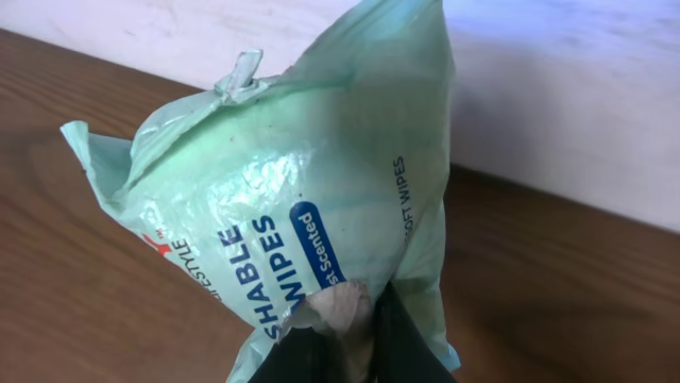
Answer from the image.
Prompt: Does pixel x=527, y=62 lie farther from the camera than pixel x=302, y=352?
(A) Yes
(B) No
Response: A

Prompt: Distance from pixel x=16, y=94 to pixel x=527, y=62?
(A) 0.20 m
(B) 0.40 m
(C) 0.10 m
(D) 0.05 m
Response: B

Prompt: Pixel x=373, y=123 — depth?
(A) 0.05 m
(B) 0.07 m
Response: B

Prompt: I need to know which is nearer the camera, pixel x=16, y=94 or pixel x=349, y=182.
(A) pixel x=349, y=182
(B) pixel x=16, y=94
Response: A

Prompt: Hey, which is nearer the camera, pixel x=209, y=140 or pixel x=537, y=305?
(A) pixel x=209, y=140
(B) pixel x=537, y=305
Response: A

